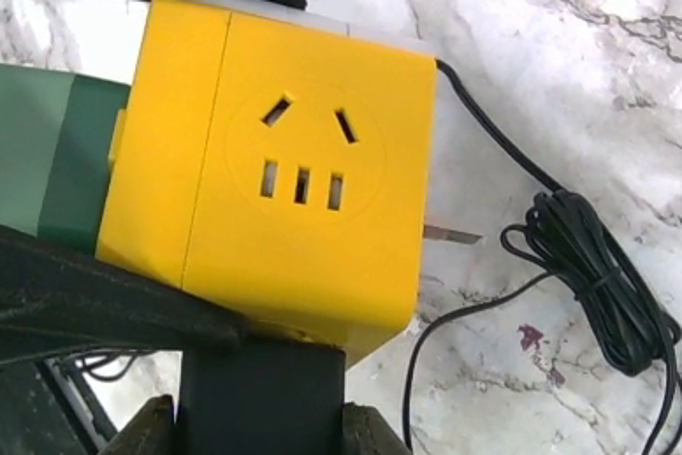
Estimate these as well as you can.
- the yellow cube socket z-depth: 12.7 cm
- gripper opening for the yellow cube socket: 5.8 cm
